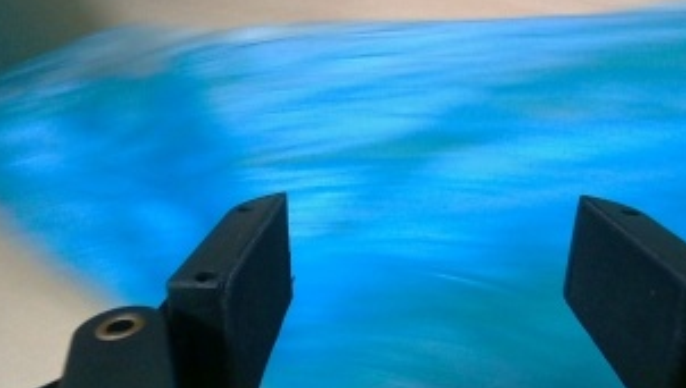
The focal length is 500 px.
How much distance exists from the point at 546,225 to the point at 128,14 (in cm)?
25.1

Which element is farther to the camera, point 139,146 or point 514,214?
point 139,146

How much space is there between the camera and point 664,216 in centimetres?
15.7

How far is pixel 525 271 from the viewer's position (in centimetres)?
15.9

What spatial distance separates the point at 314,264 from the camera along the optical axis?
0.585 feet

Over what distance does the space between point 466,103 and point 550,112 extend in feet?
0.109

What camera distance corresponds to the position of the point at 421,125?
0.656ft

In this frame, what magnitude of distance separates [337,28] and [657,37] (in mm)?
142

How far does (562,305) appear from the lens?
5.92 inches

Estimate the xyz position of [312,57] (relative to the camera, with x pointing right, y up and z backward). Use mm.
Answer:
(-14, 64, -236)

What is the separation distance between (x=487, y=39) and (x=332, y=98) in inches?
2.89

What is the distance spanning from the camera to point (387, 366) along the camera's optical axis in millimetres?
153

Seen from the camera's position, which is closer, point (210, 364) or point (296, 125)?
point (210, 364)

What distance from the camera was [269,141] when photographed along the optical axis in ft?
0.702

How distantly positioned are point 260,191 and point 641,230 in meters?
0.148

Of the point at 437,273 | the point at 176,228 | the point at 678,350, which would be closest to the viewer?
the point at 678,350

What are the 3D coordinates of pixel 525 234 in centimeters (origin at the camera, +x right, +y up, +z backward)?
(6.3, -1.4, -16.5)

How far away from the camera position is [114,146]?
234 mm

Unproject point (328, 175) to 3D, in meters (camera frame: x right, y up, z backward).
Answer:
(-0.005, 0.007, -0.197)

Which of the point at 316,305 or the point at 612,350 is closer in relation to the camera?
the point at 612,350

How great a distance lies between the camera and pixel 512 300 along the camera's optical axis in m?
0.154

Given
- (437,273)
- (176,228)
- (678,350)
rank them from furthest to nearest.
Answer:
1. (176,228)
2. (437,273)
3. (678,350)

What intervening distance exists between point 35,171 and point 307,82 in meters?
0.132
